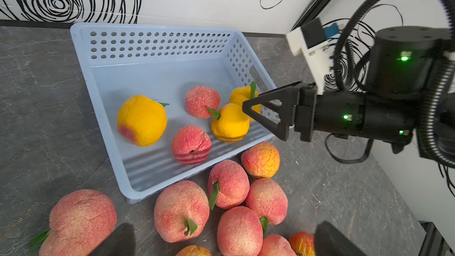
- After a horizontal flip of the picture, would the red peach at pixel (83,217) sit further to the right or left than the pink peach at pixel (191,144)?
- right
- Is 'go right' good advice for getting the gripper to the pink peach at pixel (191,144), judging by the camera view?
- no
